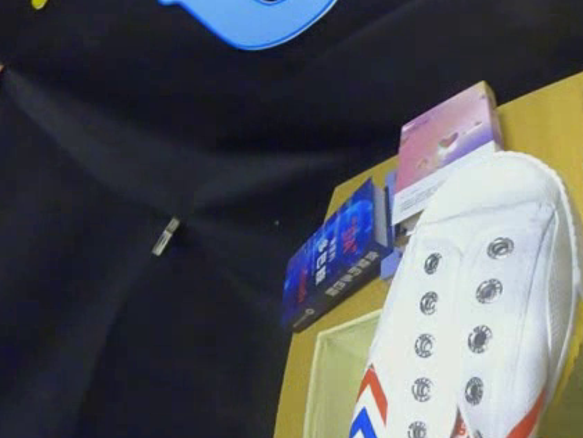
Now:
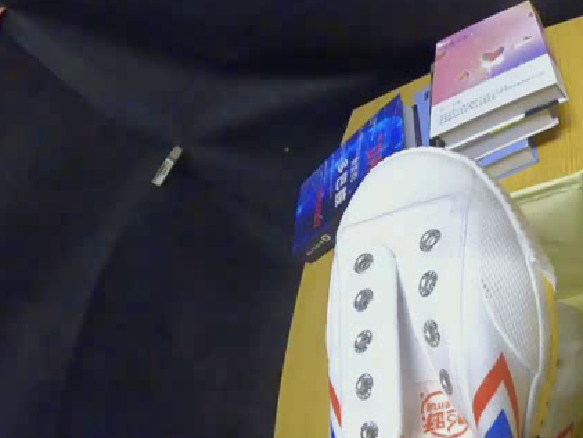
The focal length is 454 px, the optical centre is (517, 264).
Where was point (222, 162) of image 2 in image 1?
[217, 234]
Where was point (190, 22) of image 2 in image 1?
[178, 101]
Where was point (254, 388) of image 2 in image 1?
out of view
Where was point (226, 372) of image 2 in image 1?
[226, 429]
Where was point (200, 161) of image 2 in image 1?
[196, 232]
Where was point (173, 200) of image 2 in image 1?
[172, 269]
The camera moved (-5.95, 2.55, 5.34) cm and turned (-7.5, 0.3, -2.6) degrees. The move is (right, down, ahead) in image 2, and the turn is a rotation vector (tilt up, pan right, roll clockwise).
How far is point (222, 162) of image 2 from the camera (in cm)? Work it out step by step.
Match in image 1: (217, 234)
Lens distortion: too large to triangulate
Depth ≈ 89.5 cm
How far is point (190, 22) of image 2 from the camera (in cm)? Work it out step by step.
Match in image 1: (178, 101)
Lens distortion: too large to triangulate
Depth ≈ 58.7 cm
